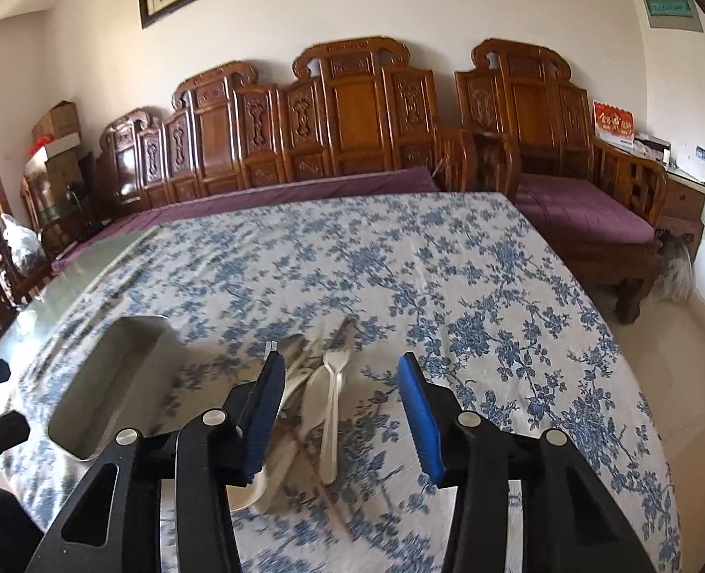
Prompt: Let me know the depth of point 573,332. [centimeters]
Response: Approximately 29.2 cm.

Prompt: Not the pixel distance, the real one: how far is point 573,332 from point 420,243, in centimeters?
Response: Approximately 28.4 cm.

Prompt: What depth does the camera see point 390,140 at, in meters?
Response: Approximately 1.192 m.

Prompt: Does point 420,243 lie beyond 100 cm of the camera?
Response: No.

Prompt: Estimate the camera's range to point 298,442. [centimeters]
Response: Approximately 23.7 cm.

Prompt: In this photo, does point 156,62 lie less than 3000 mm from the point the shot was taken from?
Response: Yes.

